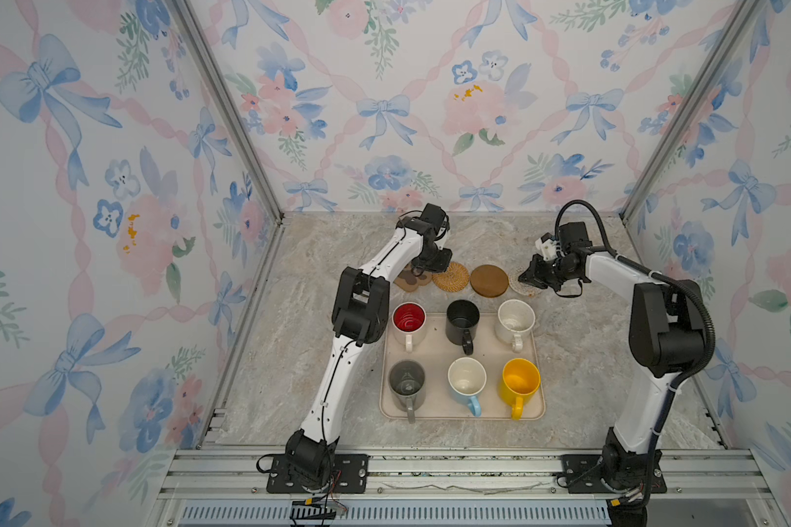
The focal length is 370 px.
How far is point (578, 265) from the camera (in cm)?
76.6
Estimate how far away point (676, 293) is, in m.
0.58
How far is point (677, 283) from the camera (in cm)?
56.4
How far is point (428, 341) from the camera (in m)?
0.94
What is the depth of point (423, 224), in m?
0.83
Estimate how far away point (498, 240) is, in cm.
116.3
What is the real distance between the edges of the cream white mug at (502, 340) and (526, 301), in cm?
11.6
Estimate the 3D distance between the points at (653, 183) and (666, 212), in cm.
11.7
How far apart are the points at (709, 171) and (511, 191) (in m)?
0.52
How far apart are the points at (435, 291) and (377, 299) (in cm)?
41.2
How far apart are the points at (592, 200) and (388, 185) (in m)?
0.68
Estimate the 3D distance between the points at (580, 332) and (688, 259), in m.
0.35
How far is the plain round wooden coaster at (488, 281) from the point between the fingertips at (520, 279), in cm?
9.8
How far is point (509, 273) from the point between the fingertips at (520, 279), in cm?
8.0
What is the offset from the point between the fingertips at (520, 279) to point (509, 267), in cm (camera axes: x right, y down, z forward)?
-0.9, -2.7, 9.5
